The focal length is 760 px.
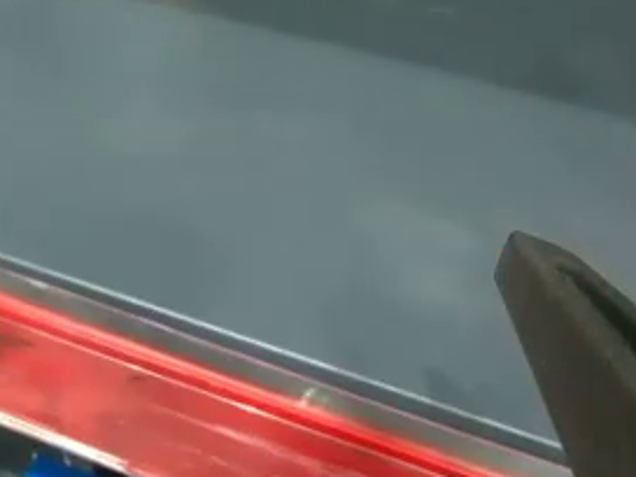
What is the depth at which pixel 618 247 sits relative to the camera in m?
0.225

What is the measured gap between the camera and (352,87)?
25.2cm

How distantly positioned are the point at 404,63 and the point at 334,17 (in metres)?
0.032

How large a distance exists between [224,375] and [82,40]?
0.132 meters

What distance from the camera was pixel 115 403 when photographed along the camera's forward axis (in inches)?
7.24

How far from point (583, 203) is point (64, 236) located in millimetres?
143

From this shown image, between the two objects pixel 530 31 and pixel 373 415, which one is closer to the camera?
pixel 373 415

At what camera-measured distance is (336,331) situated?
7.43 inches

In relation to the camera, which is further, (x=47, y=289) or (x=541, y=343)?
(x=47, y=289)

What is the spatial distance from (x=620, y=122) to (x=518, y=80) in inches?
1.28

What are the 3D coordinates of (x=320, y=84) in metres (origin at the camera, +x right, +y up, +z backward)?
(-0.001, 0.048, -0.250)

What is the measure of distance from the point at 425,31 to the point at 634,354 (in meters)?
0.194

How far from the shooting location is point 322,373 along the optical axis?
18.0cm

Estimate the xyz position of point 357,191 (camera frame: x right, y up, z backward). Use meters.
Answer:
(0.010, 0.013, -0.221)

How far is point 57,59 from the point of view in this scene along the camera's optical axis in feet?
0.783

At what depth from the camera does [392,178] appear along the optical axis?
0.747ft

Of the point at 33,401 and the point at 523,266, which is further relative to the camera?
the point at 33,401

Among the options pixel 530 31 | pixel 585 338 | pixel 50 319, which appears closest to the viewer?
pixel 585 338

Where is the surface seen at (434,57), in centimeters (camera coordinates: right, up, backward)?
(3.6, 5.9, -27.0)

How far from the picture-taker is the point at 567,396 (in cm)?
11.3

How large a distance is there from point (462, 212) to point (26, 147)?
0.404 feet

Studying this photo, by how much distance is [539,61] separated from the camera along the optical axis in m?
0.277

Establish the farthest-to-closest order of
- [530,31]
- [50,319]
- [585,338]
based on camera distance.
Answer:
1. [530,31]
2. [50,319]
3. [585,338]
